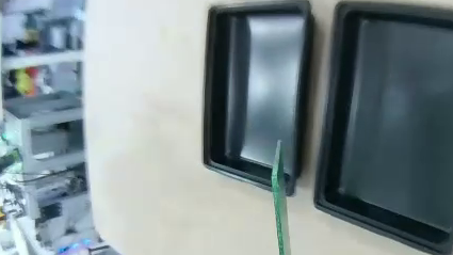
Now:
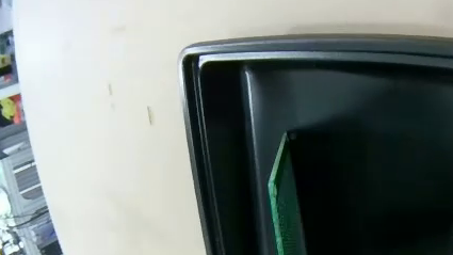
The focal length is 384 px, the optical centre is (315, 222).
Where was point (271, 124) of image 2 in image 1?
[241, 40]
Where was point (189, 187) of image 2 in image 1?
[199, 77]
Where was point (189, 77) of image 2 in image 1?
[212, 16]
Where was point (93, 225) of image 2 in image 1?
[126, 123]
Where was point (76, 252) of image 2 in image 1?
[102, 153]
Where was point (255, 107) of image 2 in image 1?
[236, 33]
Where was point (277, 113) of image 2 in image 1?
[244, 35]
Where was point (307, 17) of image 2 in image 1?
out of view
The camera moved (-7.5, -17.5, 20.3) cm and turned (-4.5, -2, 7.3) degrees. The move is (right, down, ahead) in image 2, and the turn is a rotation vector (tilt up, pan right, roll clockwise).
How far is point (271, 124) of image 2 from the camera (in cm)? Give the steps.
In image 1: (241, 40)
Lens distortion: too large to triangulate
Depth by eye ≈ 16.9 cm
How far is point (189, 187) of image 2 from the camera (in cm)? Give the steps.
In image 1: (199, 77)
Lens distortion: too large to triangulate
Depth by eye ≈ 23.2 cm
